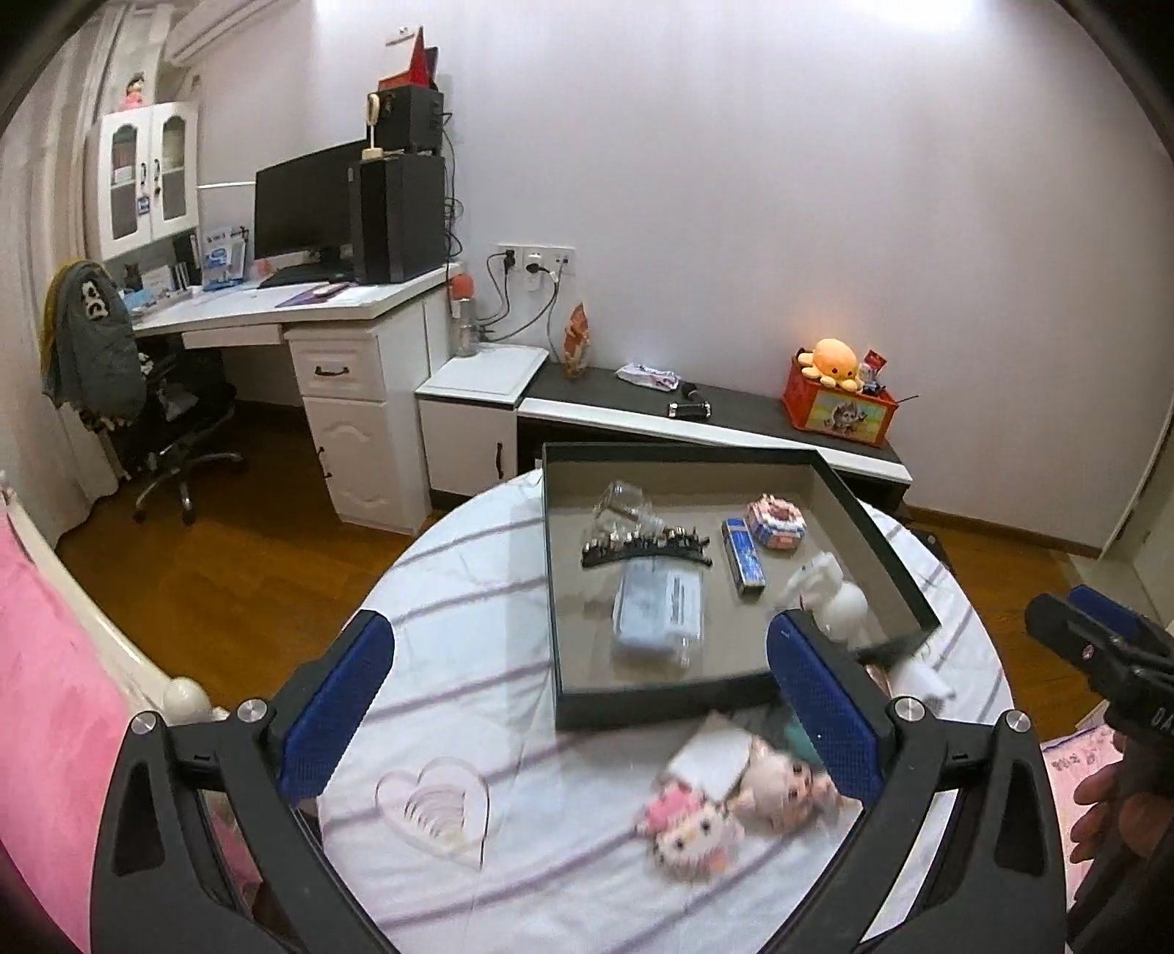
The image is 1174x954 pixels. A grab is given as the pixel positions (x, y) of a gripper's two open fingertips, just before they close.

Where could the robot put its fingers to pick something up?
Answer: [[599, 619], [707, 605]]

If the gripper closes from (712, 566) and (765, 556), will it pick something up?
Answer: Yes

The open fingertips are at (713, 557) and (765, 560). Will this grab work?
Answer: Yes

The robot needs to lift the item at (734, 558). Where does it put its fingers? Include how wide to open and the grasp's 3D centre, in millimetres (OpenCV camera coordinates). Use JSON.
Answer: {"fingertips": [[716, 558], [762, 560]], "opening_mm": 41, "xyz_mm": [134, 63, 350]}

